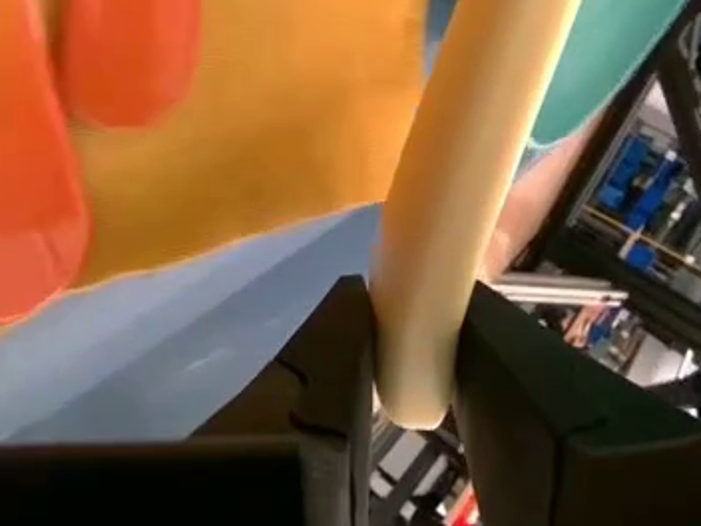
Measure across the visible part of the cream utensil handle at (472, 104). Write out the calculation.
Actual size ≈ 1.4 cm
Opposite edges: (426, 88), (533, 125)
Apparent size = sqrt((533 - 426)^2 + (125 - 88)^2) = 113 px
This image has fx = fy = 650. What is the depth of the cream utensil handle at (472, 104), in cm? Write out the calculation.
Distance from the camera = focal length * actual size / apparent size = 650 * 1.4 / 113 = 8.1 cm
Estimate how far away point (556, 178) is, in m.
0.546
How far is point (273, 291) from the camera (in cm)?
16.3
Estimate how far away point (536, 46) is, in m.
0.079
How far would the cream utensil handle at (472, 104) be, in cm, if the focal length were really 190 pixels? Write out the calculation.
Distance from the camera = focal length * actual size / apparent size = 190 * 1.4 / 113 = 2.4 cm
